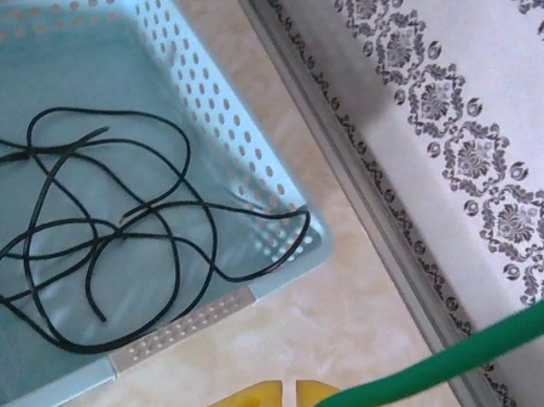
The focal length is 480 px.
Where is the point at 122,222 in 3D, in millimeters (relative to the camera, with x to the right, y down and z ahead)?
(-107, 14, 342)

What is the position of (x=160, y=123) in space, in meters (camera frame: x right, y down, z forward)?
(-0.090, -0.064, 0.391)

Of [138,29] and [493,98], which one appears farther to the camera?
[138,29]

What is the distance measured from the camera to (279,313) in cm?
34.4

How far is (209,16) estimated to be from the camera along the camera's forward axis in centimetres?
47.7

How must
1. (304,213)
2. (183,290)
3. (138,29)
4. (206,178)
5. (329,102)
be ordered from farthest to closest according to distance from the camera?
(329,102)
(138,29)
(206,178)
(183,290)
(304,213)

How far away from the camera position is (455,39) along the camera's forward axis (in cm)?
36.4

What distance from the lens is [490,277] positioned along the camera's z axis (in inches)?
15.15

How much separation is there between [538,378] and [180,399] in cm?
27.8

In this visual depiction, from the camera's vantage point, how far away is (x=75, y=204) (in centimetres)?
33.9

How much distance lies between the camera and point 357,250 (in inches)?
15.30

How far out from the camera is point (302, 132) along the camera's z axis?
435 millimetres

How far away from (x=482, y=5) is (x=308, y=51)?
228 millimetres

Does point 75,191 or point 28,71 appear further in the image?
point 28,71

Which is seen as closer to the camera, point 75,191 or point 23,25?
point 75,191

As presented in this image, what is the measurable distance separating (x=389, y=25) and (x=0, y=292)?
0.37 m

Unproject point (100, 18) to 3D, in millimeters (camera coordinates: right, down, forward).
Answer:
(-143, -154, 406)

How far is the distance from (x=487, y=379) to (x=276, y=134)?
0.28 meters

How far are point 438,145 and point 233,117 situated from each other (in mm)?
181

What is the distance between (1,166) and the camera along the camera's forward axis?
33.9cm

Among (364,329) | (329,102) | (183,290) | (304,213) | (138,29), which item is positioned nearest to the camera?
(304,213)

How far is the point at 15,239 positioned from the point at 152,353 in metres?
0.14

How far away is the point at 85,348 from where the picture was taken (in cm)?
28.6
